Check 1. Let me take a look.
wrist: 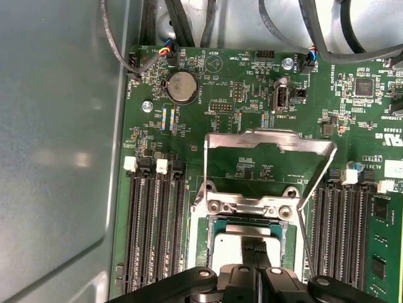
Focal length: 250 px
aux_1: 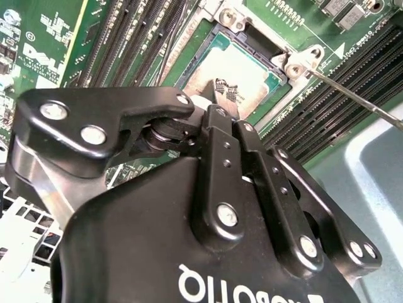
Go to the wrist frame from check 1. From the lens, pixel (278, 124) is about 17 cm away.
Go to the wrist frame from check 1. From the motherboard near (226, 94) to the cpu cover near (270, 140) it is 7 cm.
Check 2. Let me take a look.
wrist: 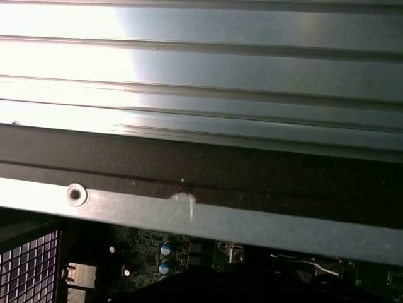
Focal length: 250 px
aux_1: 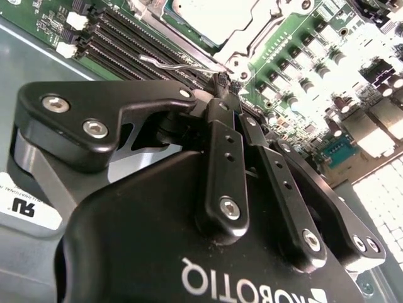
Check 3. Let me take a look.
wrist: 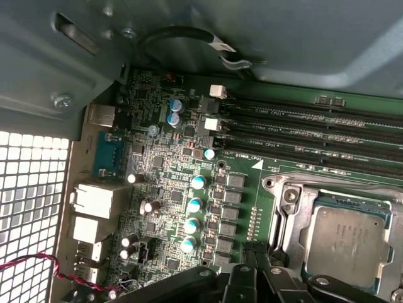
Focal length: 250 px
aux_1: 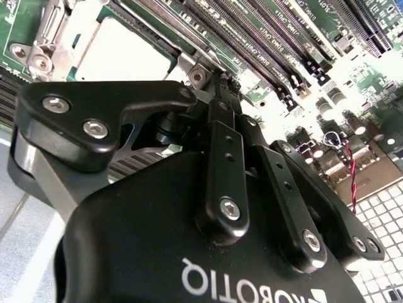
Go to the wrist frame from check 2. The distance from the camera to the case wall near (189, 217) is 5 cm.
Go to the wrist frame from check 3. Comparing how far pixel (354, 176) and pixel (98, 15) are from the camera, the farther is pixel (354, 176).
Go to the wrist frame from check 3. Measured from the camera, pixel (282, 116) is 16 cm away.
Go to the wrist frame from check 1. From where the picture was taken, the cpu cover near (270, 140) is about 11 cm away.
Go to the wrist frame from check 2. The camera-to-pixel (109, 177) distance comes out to 5 cm.
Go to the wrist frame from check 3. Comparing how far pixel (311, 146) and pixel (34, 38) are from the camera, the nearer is pixel (34, 38).
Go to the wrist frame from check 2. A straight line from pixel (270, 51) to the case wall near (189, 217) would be 20 cm long.
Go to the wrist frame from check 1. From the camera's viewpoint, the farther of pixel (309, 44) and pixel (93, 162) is pixel (309, 44).
